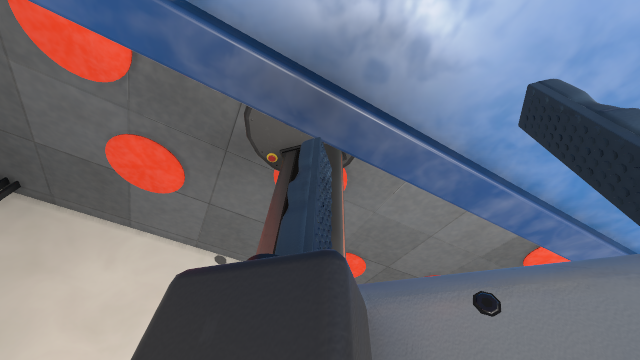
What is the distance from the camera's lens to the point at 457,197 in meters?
0.276

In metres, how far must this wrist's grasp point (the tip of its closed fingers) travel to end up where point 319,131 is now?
0.100

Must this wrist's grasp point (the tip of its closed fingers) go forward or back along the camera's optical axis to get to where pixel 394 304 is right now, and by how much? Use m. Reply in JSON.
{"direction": "back", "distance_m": 0.088}

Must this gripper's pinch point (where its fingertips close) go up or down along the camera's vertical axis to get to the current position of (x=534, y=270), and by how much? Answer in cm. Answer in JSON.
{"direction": "down", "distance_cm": 3.3}

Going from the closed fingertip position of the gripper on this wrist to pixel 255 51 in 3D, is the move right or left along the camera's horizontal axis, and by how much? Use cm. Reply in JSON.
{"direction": "left", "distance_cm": 5.5}

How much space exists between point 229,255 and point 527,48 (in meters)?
2.220

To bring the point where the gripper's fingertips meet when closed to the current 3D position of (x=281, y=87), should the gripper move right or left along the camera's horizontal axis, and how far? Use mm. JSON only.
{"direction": "left", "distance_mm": 37}

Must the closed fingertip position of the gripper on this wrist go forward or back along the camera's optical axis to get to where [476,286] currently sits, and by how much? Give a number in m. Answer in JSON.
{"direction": "back", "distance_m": 0.090}

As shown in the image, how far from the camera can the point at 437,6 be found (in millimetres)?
182

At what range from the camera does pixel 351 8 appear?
7.29 inches

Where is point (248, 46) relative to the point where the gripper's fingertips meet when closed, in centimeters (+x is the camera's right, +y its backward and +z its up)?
(-6.0, -5.2, 8.8)

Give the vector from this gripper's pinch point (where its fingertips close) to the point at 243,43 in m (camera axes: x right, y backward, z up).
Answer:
(-0.063, -0.051, 0.090)

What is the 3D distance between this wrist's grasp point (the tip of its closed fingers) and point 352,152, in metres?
0.113

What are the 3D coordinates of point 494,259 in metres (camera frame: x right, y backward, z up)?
(1.369, -1.895, -0.624)

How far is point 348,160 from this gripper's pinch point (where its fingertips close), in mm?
934

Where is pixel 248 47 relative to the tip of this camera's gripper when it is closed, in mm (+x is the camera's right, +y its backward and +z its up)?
(-60, -52, 87)

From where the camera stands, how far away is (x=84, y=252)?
64.59 inches

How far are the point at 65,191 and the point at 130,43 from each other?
216.0 centimetres

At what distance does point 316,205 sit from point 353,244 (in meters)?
1.858

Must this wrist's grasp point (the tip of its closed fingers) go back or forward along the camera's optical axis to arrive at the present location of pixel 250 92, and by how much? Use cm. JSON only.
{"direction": "forward", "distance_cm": 7.4}
